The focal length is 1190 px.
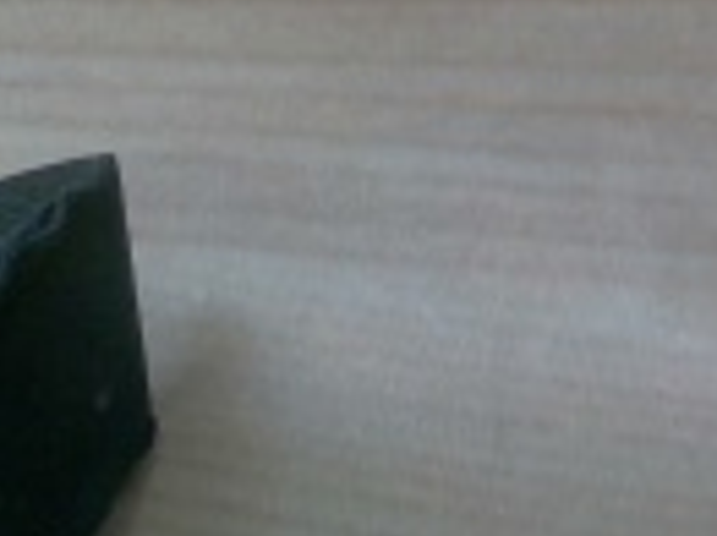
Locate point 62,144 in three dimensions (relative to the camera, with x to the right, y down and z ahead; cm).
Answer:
(-2.6, -1.2, 11.6)

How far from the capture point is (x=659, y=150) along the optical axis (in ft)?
0.34

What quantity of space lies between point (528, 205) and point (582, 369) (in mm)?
16

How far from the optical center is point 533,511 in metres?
0.10

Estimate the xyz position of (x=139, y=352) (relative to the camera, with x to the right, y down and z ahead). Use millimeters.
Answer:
(-16, 6, 97)

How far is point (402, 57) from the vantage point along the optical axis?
113 mm

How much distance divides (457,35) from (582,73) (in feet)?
0.04

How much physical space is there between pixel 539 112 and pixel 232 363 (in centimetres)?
3.4

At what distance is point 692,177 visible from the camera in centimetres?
10.4

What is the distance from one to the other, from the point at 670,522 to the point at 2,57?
7.5cm

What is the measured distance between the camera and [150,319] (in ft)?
0.36

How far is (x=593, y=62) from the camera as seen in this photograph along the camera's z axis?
10.9cm

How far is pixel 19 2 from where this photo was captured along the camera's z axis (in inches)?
4.81

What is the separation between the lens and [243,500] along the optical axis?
10.2 centimetres

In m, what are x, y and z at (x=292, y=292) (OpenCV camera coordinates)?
(-0.005, 0.002, 0.107)

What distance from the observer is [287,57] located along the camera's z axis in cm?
11.5
